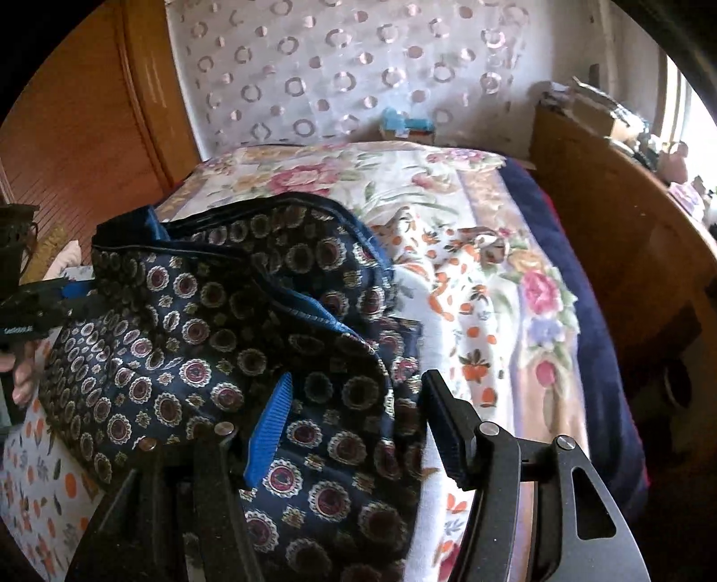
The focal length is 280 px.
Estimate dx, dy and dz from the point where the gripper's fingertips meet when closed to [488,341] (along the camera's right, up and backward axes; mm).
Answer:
(235, -26, -333)

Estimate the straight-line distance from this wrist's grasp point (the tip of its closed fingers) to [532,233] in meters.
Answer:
0.788

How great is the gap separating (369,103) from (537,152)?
1.081m

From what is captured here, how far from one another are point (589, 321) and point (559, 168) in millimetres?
1118

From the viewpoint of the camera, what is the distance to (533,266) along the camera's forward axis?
59.6 centimetres

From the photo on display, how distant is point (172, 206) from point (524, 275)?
3.976 ft

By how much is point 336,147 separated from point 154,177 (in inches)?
32.65

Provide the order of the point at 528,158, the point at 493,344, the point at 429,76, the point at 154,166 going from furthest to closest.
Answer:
the point at 528,158
the point at 429,76
the point at 154,166
the point at 493,344

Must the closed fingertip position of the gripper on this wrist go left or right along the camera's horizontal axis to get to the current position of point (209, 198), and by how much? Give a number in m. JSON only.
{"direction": "left", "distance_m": 0.563}

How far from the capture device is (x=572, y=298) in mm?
522

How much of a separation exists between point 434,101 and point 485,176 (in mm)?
852

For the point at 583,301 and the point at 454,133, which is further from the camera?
the point at 454,133

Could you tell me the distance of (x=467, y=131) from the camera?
4.540 feet

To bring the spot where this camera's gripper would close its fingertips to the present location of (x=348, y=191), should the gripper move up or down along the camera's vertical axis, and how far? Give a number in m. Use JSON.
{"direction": "up", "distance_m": 0.408}

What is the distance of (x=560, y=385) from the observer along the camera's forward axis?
16.68 inches

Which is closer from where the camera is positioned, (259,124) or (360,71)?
(360,71)

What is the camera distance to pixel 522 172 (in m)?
0.886

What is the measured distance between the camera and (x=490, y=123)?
1.303 m

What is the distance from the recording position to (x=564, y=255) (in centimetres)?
61.1

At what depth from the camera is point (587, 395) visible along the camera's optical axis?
391 millimetres

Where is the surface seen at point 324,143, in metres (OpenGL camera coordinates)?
(-0.217, 1.079, -1.611)

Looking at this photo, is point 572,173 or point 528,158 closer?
point 572,173

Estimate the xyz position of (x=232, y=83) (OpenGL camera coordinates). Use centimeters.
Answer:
(-81.7, 146.2, -125.0)

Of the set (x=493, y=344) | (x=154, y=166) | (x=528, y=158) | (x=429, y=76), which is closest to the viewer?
(x=493, y=344)

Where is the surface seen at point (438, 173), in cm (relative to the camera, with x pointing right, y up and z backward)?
(29.2, 47.5, -89.1)

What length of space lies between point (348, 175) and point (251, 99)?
3.915 ft

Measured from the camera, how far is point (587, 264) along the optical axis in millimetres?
930
